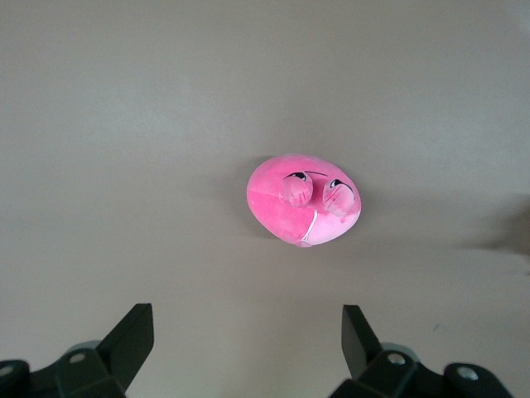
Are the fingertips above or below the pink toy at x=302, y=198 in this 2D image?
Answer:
below
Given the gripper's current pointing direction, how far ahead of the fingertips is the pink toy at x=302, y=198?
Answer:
0.267 m
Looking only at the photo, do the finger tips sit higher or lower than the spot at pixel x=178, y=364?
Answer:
higher
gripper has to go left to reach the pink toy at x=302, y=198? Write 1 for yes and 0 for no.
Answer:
0
